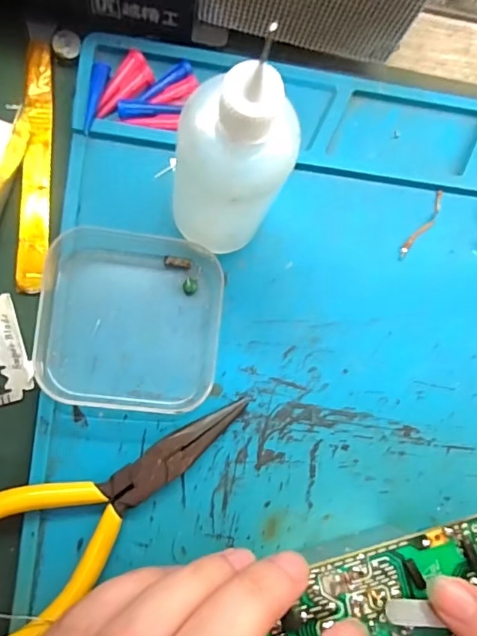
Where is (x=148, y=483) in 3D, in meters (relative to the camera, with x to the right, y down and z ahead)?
(-0.032, 0.059, 0.170)

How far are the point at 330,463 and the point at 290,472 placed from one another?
1.7cm

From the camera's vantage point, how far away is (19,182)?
0.627 feet

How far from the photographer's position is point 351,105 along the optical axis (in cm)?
21.6

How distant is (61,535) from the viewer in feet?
0.56

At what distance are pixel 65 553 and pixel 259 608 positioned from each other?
3.08 inches

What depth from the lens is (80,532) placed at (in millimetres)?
173

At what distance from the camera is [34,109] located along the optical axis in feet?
0.64

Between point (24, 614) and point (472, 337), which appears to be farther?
point (472, 337)

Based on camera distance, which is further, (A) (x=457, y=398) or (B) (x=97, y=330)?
(A) (x=457, y=398)

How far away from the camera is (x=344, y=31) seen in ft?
0.68

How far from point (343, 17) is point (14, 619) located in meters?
0.25

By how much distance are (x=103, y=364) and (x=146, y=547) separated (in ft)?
0.23

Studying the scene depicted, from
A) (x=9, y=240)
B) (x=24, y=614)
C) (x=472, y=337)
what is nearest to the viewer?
(x=24, y=614)

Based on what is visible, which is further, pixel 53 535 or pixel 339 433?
pixel 339 433

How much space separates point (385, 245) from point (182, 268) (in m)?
0.09

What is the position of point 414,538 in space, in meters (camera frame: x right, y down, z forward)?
(0.061, 0.077, 0.167)

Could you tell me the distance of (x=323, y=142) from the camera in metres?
0.21

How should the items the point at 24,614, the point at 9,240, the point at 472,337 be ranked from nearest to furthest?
1. the point at 24,614
2. the point at 9,240
3. the point at 472,337

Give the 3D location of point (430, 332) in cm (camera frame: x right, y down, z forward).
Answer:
(7.9, 0.7, 20.6)

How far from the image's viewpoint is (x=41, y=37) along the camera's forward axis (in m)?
0.20

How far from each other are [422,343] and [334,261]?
50mm

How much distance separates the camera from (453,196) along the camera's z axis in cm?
21.8
